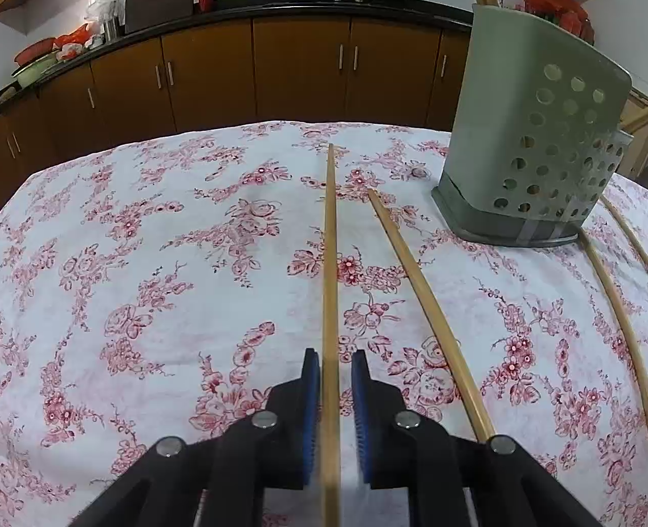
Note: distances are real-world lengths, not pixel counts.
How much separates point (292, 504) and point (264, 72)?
1.34 meters

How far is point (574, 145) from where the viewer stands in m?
0.13

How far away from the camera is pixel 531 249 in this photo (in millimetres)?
184

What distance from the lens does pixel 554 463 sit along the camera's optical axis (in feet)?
0.30

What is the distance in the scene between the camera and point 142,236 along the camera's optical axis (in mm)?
182

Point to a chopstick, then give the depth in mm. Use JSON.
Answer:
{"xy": [331, 269], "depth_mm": 165}

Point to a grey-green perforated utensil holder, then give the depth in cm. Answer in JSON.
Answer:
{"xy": [534, 142], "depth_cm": 13.2}

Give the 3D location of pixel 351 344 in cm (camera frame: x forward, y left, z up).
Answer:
(13.5, -1.2, -3.6)

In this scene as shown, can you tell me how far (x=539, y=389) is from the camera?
117 mm

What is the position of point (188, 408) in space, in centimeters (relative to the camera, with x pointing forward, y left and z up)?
(11.1, 5.8, -5.9)

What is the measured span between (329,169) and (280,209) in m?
0.06

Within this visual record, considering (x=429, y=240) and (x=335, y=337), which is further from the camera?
(x=429, y=240)

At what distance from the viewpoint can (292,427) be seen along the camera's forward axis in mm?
76

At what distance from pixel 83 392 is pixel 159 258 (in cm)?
9.0

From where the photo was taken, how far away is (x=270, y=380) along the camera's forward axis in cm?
12.3

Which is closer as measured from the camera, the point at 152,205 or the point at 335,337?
the point at 335,337

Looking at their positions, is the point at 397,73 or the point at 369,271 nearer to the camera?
the point at 369,271

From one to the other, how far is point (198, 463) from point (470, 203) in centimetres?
18.8

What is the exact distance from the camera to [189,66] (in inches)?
39.86
